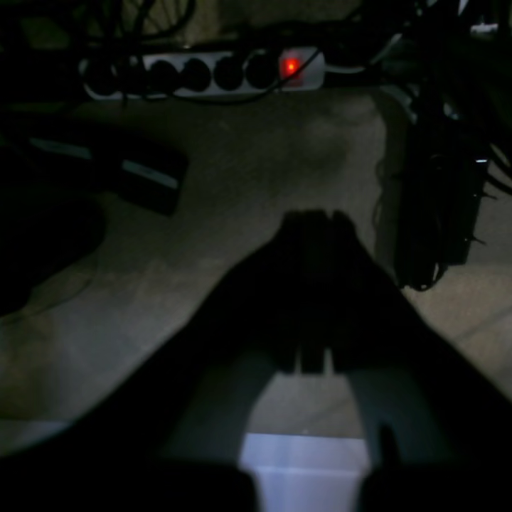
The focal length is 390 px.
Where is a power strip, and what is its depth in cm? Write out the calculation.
Location: (210, 73)
Opposite edges: (82, 79), (325, 68)
Apparent size = sqrt((325 - 82)^2 + (79 - 68)^2) = 243 px
Actual size: about 29.9 cm
Distance = focal length * actual size / apparent size = 390 * 29.9 / 243 = 48.0 cm
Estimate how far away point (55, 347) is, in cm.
87.0
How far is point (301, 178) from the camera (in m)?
0.623
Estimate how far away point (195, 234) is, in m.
0.690
